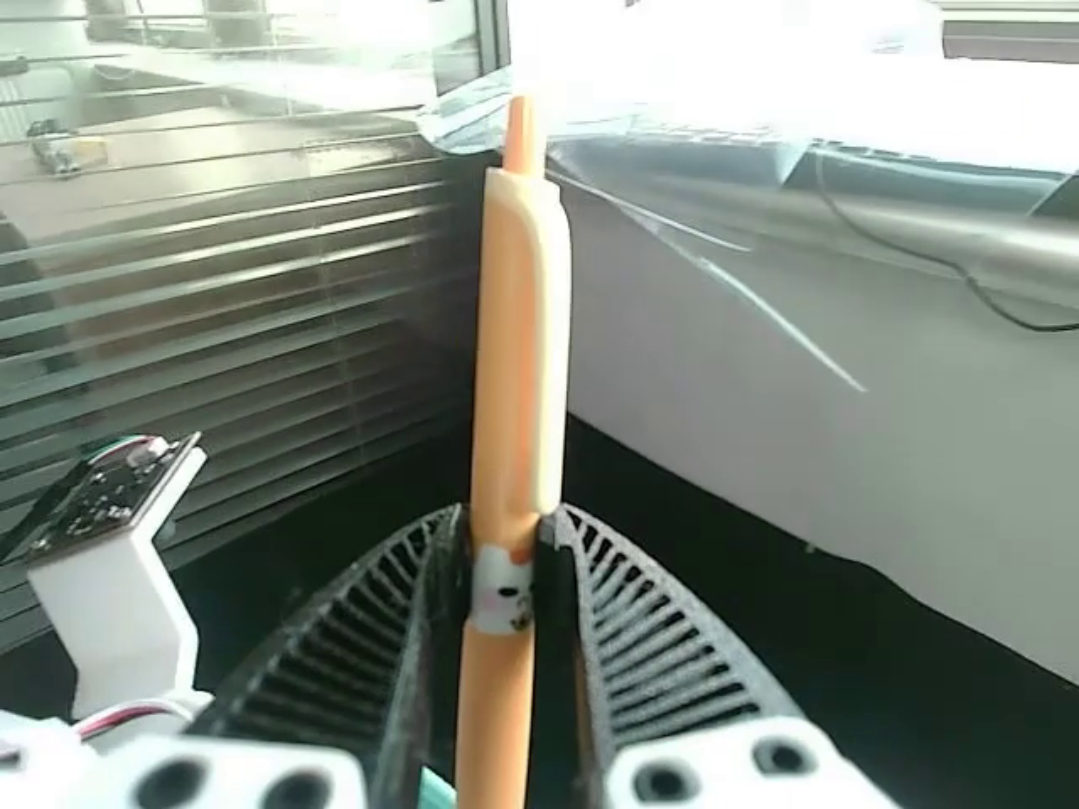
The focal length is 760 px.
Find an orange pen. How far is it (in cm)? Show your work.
Pixel: (516, 337)
Opposite edges: (472, 448), (561, 452)
Span in the image = √((561 − 472)² + (452 − 448)²) = 89 px
Physical span ≈ 1.6 cm
Distance from the camera = focal length × physical span ÷ span in the image = 760 × 1.6 ÷ 89 = 13.7 cm
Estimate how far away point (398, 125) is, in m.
0.74
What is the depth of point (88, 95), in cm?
57.3
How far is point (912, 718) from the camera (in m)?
0.48
